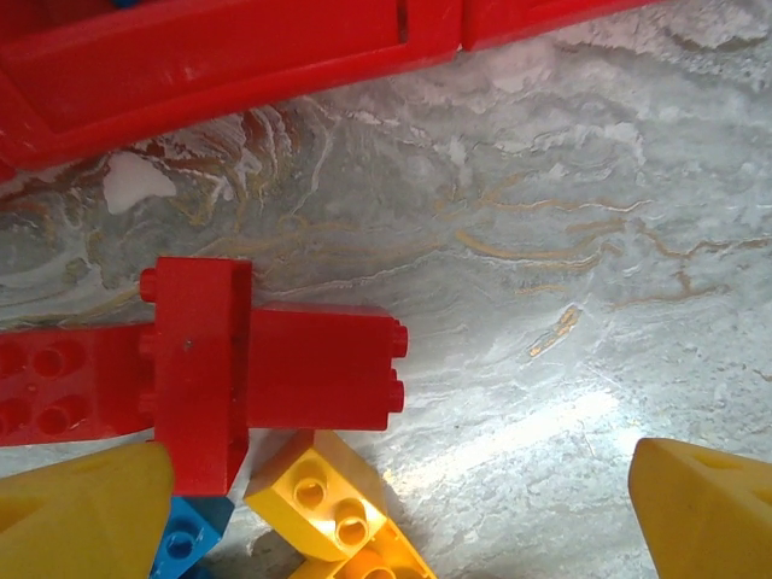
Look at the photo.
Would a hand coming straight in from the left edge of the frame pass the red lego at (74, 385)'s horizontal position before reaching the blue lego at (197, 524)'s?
Yes.
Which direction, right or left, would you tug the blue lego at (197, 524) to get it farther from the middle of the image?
Left.
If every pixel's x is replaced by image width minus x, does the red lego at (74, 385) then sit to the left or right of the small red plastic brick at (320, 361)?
Right.
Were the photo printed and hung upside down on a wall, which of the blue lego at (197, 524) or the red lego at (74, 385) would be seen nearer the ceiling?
The blue lego.
